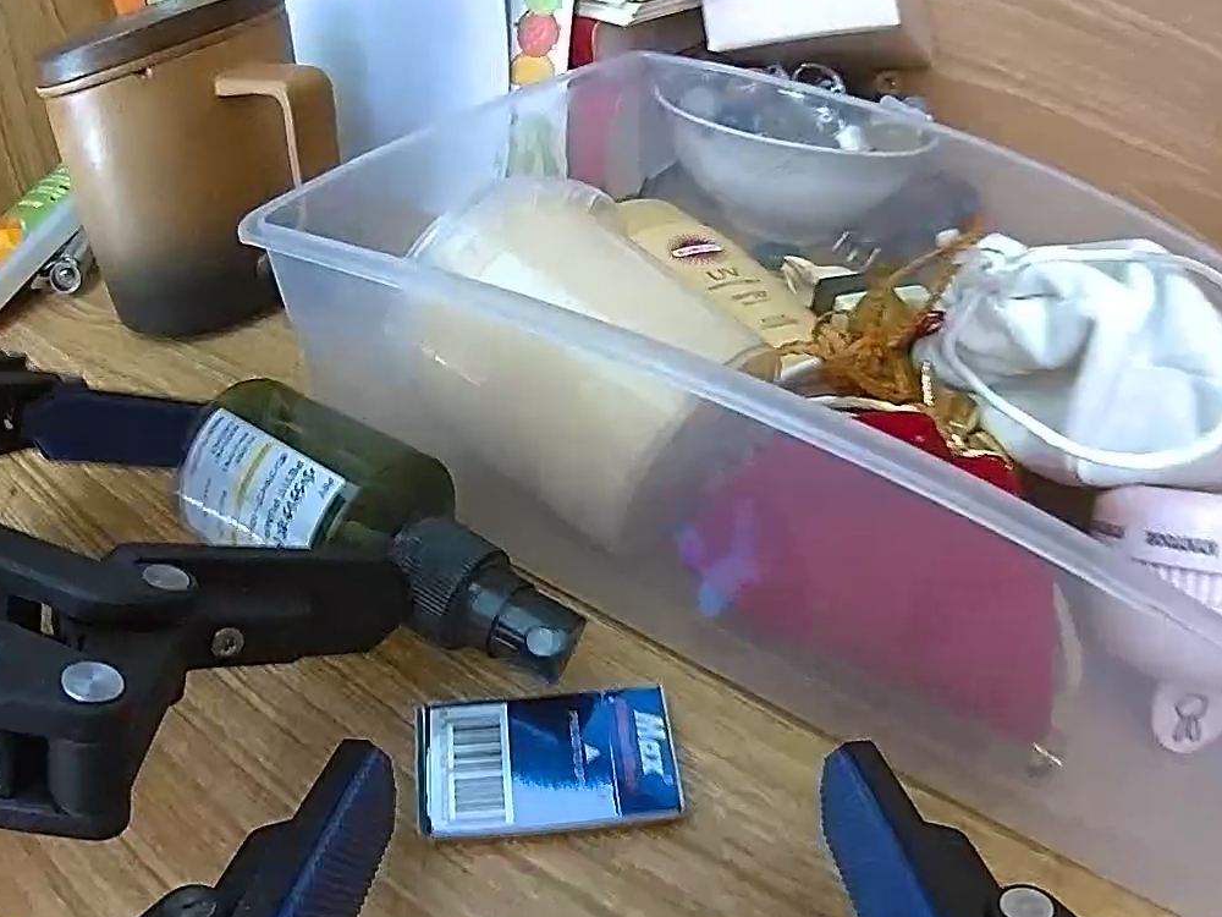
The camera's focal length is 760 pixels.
**Please tell me how long the little blue card located at x=551, y=764 is. Measure in millimetres. No need to be exact.**
The physical length of the little blue card located at x=551, y=764 comes to roughly 48 mm.

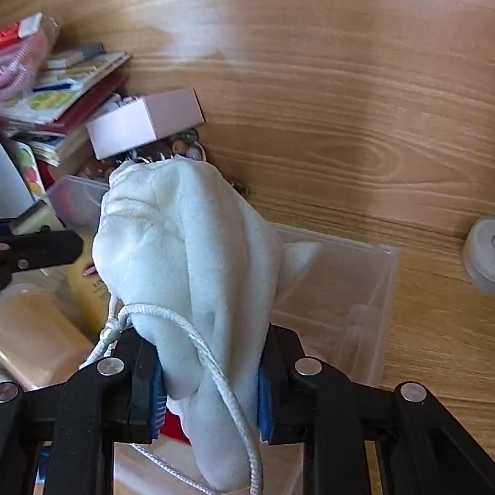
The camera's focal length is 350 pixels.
**Please tell me how long the pale pink box located at x=148, y=123 is. Measure in millimetres. No need to be exact.**
The physical length of the pale pink box located at x=148, y=123 comes to roughly 100 mm.

